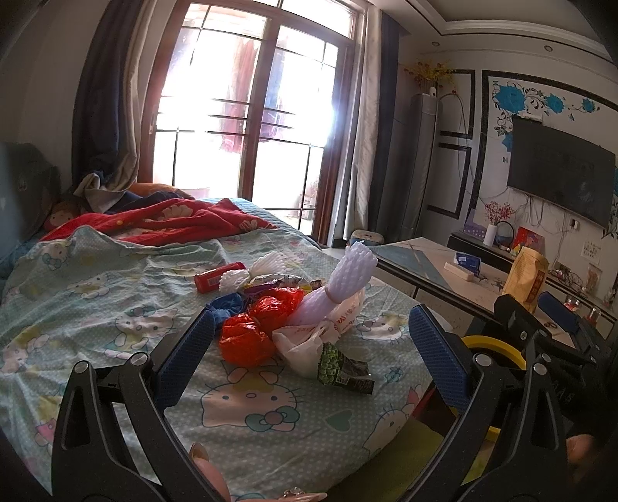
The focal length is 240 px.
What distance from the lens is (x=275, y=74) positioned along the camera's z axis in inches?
63.65

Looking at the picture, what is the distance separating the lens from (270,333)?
0.257 meters

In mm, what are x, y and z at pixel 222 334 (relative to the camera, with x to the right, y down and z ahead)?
(-101, 103, 250)

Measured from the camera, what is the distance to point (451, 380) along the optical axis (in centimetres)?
6.4

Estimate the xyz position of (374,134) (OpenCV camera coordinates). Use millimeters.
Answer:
(579, -998, 1908)

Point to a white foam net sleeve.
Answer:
(340, 278)

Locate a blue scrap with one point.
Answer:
(228, 303)

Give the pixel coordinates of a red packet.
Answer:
[218, 276]

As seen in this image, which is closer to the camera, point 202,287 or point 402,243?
point 202,287

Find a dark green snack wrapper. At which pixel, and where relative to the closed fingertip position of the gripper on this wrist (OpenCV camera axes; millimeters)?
(344, 371), offset (36, 95, 91)

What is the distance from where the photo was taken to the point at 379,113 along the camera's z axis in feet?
6.329

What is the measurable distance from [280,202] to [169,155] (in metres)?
1.080

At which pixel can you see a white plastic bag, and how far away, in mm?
(309, 340), 242 mm

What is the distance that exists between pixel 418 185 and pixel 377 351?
2.359m

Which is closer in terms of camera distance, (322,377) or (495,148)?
(322,377)

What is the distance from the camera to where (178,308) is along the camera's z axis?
1.029 ft

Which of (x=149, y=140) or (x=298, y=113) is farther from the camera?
(x=298, y=113)

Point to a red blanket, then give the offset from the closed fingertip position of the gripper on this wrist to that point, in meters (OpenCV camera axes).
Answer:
[155, 220], offset (-0.444, -0.108, 0.447)

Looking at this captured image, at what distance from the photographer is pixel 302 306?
29.2cm

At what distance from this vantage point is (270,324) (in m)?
0.262

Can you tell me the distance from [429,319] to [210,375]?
238 millimetres

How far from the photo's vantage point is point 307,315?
286 mm

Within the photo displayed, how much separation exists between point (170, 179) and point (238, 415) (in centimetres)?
173.8
